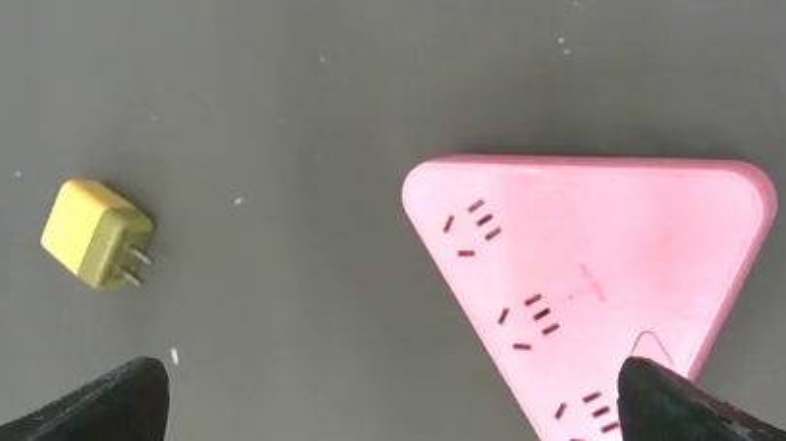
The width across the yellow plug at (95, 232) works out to 5.2cm.
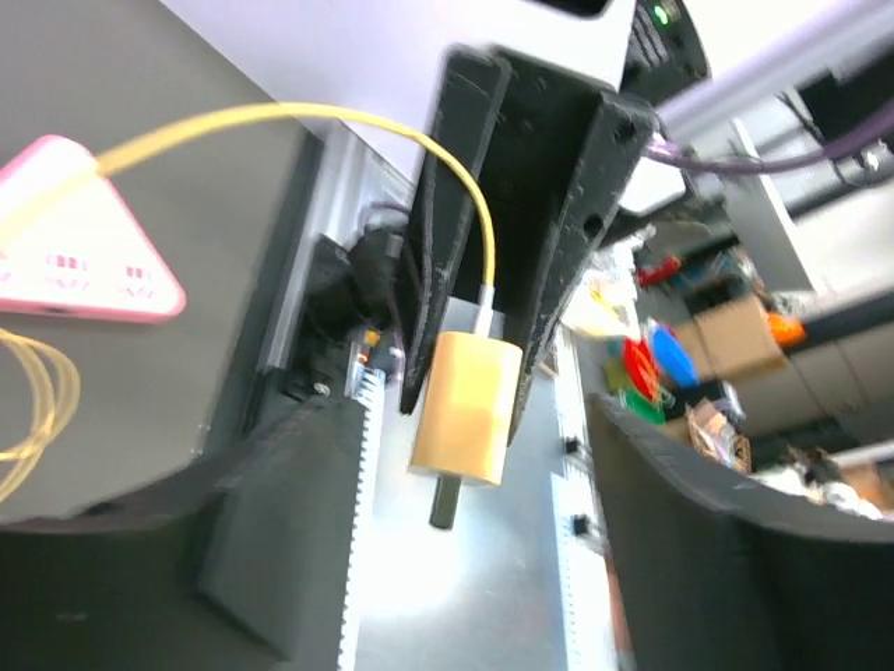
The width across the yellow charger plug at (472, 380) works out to 2.8cm.
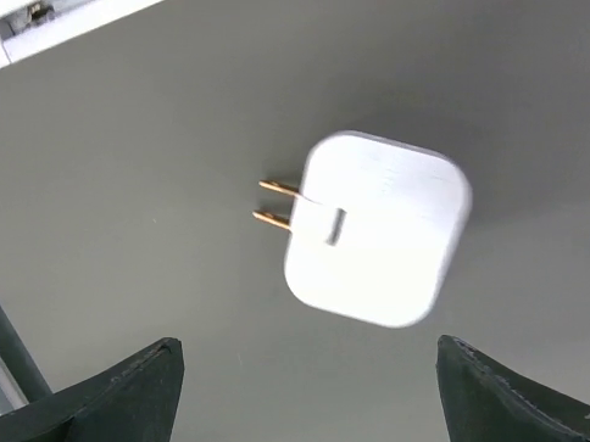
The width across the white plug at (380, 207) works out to 5.9cm.
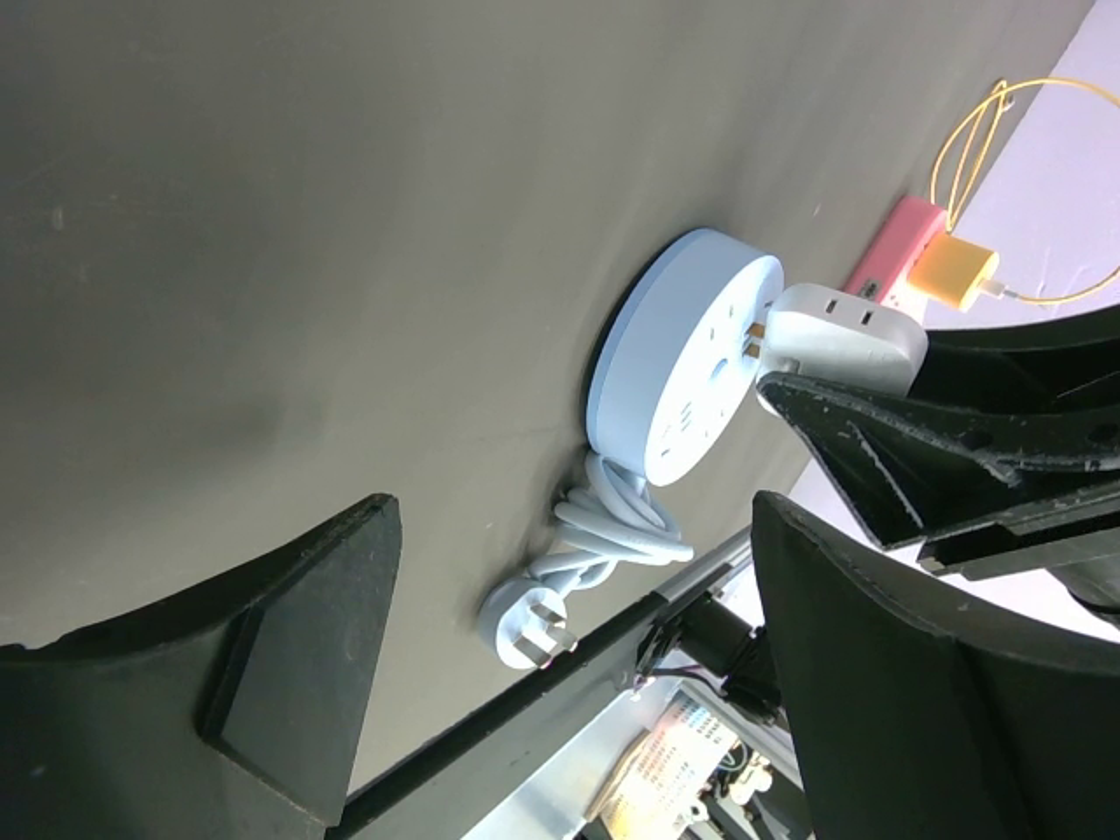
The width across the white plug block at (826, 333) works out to 3.2cm.
